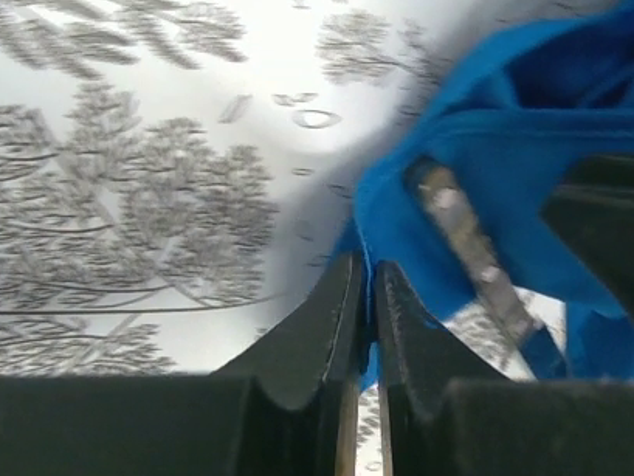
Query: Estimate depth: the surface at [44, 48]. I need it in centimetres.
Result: ~10.9 cm
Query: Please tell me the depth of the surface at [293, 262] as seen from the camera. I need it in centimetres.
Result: ~16.6 cm
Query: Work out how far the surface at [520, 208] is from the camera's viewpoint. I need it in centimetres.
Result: ~17.7 cm
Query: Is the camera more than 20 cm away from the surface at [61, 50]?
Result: nope
